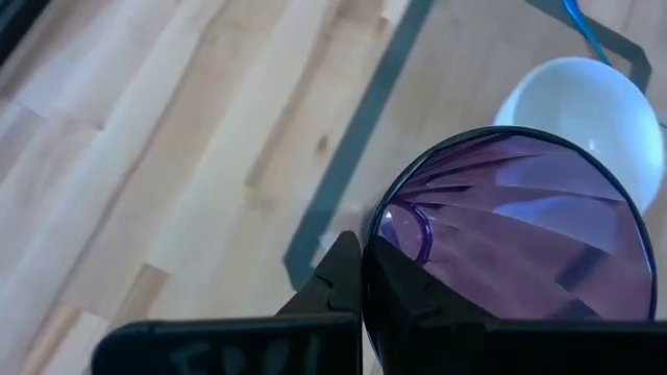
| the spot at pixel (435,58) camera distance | 41 cm |
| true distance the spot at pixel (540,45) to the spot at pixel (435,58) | 15 cm |
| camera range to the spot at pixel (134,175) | 36 cm |
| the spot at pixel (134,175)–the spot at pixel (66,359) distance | 19 cm |
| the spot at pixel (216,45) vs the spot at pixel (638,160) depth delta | 6 cm |
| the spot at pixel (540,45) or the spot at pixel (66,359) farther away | the spot at pixel (540,45) |
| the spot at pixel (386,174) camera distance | 39 cm |
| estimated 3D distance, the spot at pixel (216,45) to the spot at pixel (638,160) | 46 cm |
